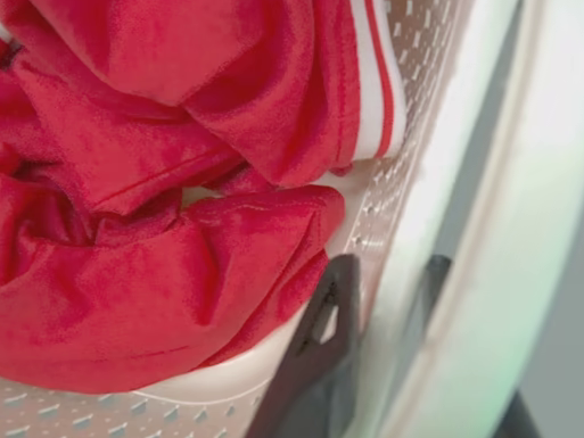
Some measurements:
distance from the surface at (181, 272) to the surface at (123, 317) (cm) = 2.6
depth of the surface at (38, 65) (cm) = 19.2
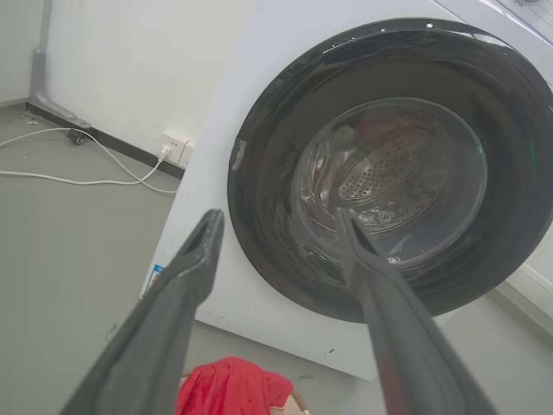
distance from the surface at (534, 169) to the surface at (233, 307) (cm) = 59.3
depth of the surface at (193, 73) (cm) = 98.2
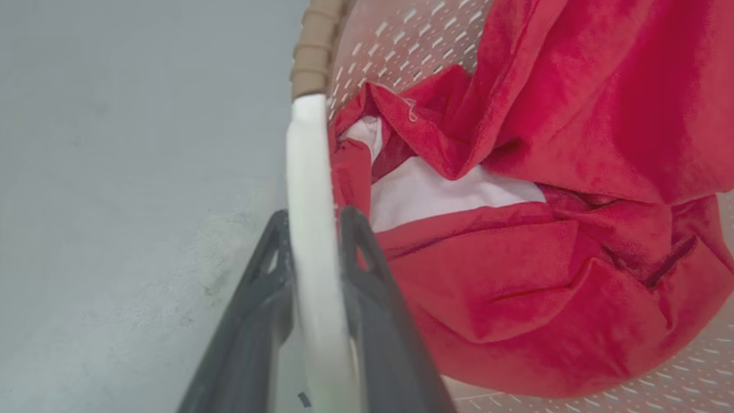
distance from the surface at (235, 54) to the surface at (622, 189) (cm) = 25.7
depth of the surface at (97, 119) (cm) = 27.3
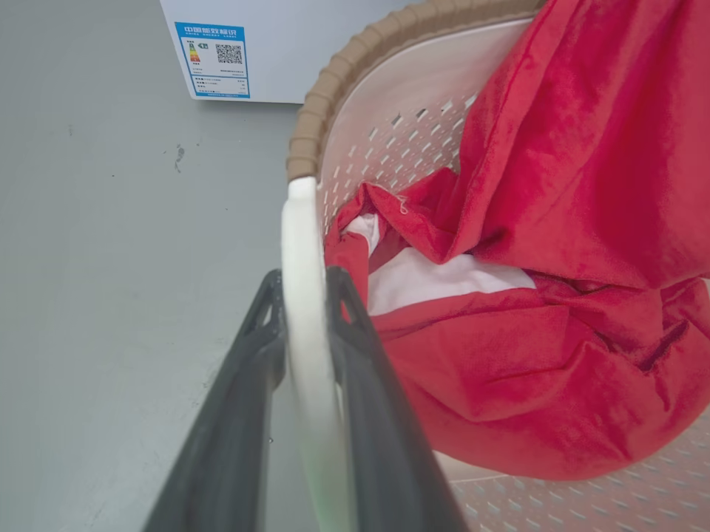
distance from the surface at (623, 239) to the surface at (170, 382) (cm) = 44.5
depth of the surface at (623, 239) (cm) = 22.5
